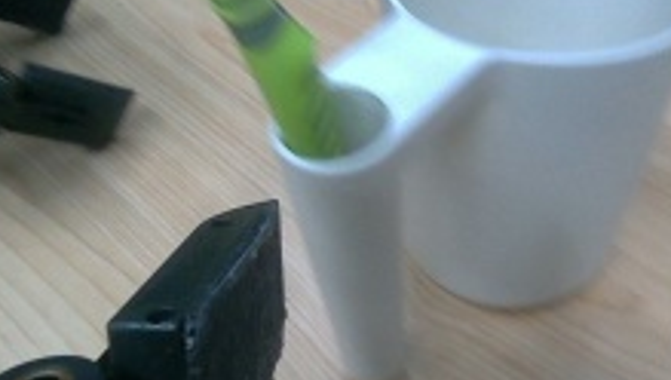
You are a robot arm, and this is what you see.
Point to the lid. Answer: No lid in this image.
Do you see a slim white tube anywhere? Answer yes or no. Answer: Yes.
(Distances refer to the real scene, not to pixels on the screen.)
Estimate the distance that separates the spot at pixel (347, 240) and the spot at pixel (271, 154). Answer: About 0.133 m.
